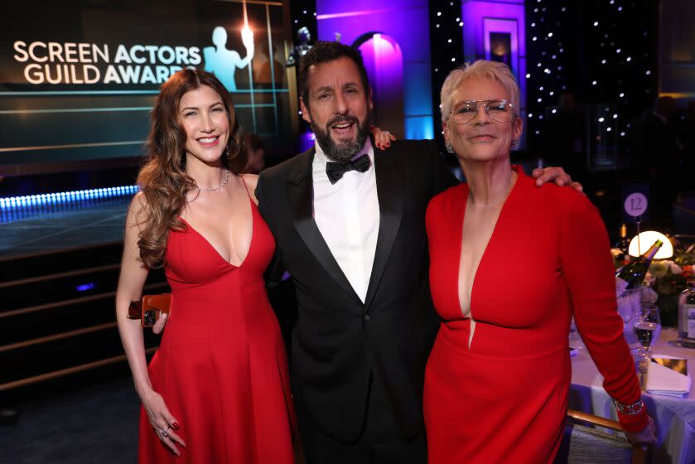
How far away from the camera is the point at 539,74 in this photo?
36.9ft

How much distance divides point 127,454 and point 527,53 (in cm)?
1024

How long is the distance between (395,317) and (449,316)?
0.24m

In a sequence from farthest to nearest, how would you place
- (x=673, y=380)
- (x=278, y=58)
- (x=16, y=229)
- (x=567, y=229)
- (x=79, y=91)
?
(x=278, y=58) → (x=79, y=91) → (x=16, y=229) → (x=673, y=380) → (x=567, y=229)

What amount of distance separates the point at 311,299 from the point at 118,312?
0.69 m

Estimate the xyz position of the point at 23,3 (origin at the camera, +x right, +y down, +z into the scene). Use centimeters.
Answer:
(-437, -308, 829)

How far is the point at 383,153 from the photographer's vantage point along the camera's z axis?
6.83 ft

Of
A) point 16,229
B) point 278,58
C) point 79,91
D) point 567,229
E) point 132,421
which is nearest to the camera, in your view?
point 567,229

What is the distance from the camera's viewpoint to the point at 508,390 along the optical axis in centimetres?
160

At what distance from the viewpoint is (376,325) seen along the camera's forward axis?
1887 millimetres

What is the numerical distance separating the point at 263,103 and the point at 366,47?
198cm

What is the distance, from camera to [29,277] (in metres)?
4.94

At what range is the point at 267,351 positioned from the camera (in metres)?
2.12

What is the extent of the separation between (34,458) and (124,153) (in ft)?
21.2

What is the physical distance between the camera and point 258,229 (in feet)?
7.14

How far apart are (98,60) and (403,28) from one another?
4.79 metres

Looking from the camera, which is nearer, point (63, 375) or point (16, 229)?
point (63, 375)

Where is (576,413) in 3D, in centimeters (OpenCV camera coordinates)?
(74, 59, 199)

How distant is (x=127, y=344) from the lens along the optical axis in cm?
209

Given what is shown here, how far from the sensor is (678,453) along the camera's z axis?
2.02m

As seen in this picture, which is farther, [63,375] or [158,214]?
[63,375]

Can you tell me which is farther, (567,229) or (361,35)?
(361,35)

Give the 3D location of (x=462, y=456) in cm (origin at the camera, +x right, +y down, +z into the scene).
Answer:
(31, 61, 167)
